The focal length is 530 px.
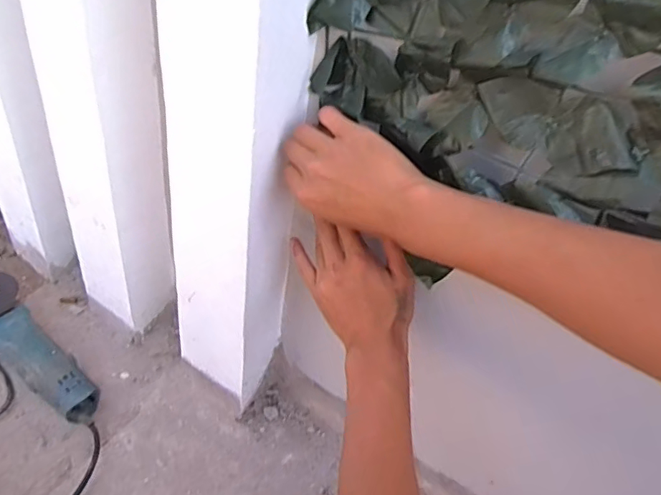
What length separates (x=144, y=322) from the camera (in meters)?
0.743

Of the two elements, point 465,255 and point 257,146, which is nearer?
point 465,255

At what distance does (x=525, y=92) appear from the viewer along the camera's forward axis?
1.169 feet

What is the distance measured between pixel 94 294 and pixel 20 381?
0.500ft

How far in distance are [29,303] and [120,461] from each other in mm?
295

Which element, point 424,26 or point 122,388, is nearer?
point 424,26

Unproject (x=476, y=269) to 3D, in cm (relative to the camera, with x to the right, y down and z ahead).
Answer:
(9.1, 1.3, 34.8)

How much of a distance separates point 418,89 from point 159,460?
541 mm

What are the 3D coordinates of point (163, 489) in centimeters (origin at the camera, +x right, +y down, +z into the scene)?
(-20.3, 29.1, 63.6)

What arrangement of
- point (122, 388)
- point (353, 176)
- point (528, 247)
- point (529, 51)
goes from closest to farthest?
point (528, 247), point (529, 51), point (353, 176), point (122, 388)

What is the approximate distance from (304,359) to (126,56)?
0.426 m

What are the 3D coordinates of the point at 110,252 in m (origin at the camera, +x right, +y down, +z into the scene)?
(-0.290, 0.006, 0.667)

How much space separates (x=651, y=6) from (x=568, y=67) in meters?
0.051

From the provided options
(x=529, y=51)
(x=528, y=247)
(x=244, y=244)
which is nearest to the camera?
(x=528, y=247)

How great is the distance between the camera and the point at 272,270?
0.564 meters

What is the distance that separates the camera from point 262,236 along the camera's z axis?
0.504 metres

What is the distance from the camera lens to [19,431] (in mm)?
662

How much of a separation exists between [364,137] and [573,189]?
147 millimetres

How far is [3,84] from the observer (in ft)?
2.041

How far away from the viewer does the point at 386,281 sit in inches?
18.90

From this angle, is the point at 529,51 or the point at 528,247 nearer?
the point at 528,247

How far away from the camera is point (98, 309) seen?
2.671 feet

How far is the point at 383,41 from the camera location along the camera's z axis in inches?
15.76
